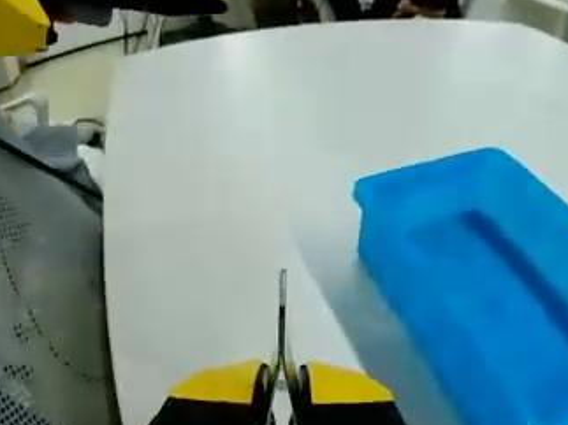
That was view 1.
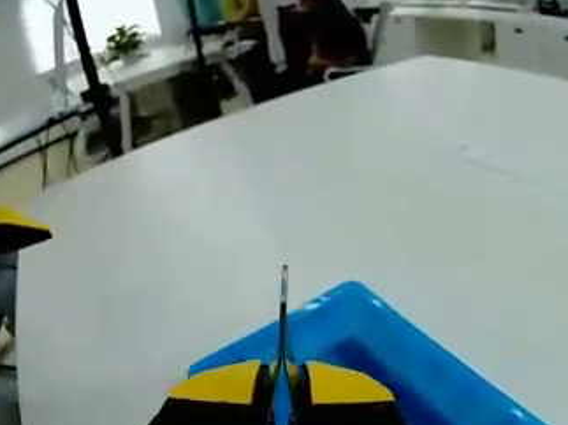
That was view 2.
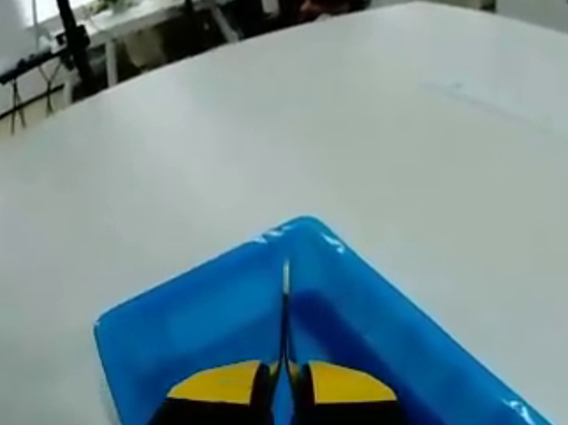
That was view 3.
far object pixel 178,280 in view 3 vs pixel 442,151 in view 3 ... pixel 442,151 in view 3
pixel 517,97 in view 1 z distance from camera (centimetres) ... 43
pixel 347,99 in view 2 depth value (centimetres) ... 75
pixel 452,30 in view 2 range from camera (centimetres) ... 292
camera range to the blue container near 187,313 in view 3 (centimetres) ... 18
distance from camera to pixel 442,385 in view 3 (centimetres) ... 13
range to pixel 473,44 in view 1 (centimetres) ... 64
